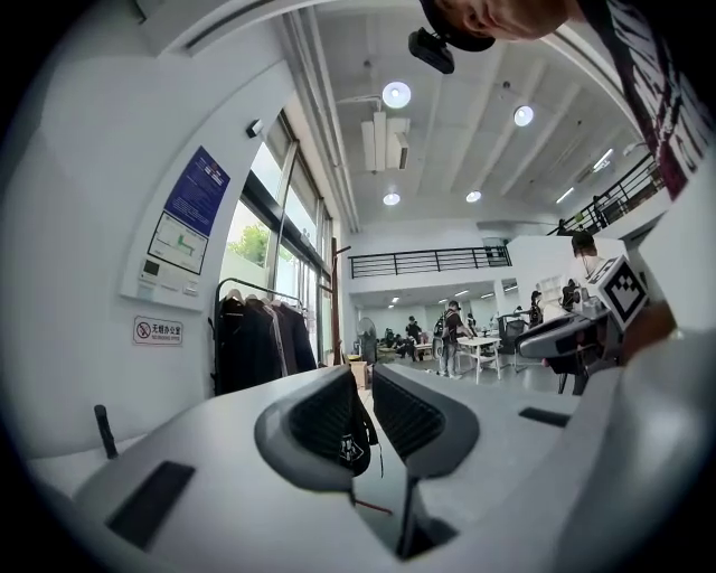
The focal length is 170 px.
(1) What's the range from the camera to point <317, 355>, in centimetres? Roughly is fine. Number only.
Solution: 302
(2) Please give distance of point <505, 367> from point <272, 212>. I need it in centimetres. Roughly is fine. Number only.
Solution: 482
(3) Of point <505, 367> and point <342, 134>, which sits deeper in the scene?
Solution: point <342, 134>
